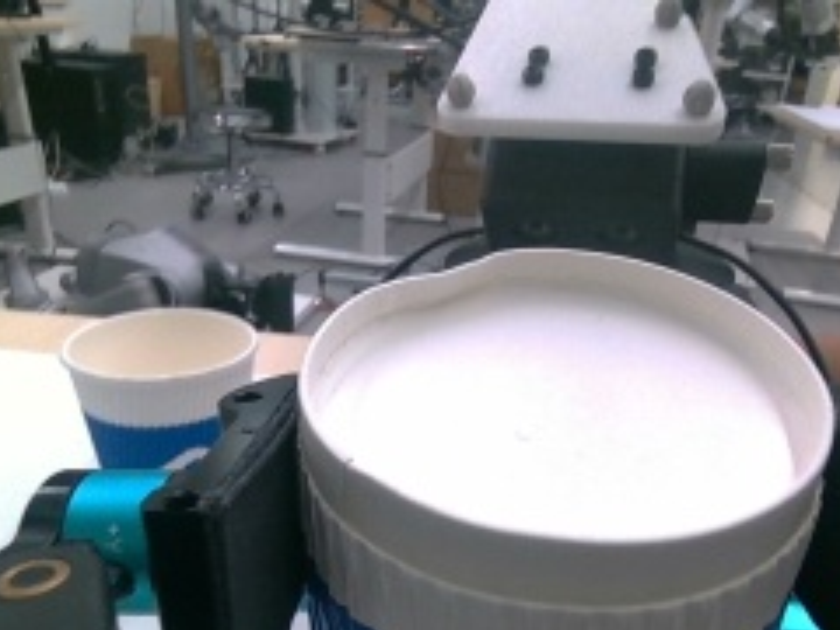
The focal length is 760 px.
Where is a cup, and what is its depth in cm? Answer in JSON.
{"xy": [554, 579], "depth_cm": 6.7}
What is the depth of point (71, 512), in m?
0.082
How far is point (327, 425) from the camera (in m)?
0.082
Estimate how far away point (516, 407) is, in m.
0.088
